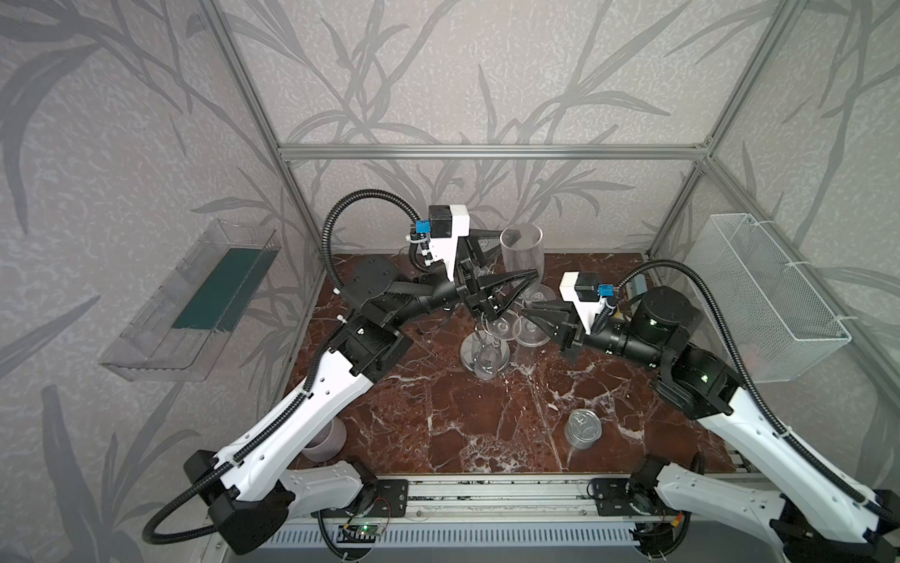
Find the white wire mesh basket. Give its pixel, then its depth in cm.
(783, 325), 61.6 cm
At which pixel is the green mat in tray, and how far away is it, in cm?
(228, 288), 65.4 cm
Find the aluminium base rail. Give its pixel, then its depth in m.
(487, 513), 0.742 m
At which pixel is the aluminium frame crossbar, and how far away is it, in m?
(285, 152), 0.959 m
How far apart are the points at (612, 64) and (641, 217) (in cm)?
51.9
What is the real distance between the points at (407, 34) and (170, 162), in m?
0.549
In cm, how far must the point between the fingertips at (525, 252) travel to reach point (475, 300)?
9.9
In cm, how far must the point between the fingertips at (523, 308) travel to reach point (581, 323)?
10.4
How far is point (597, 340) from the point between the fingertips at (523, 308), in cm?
12.2
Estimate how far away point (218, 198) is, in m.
0.777
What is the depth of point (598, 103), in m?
0.893
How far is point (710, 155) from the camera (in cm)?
96.2
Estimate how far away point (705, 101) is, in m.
0.883
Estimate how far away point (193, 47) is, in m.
0.702
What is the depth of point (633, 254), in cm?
124.2
